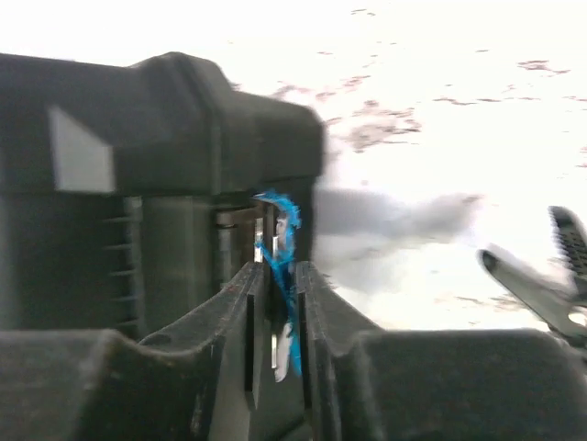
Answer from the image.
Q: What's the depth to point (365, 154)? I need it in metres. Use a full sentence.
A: Looking through the camera, point (365, 154) is about 0.236m away.
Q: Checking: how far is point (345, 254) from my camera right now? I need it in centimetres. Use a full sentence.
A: Measured from the camera, point (345, 254) is 25.7cm away.
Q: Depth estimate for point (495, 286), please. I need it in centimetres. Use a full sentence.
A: Point (495, 286) appears at a camera distance of 18.9cm.
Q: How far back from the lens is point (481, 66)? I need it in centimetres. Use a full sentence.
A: From where the picture was taken, point (481, 66) is about 18.1cm away.
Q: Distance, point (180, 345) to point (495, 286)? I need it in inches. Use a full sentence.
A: The estimated distance from point (495, 286) to point (180, 345) is 6.9in.
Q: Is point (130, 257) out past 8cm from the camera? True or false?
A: True.
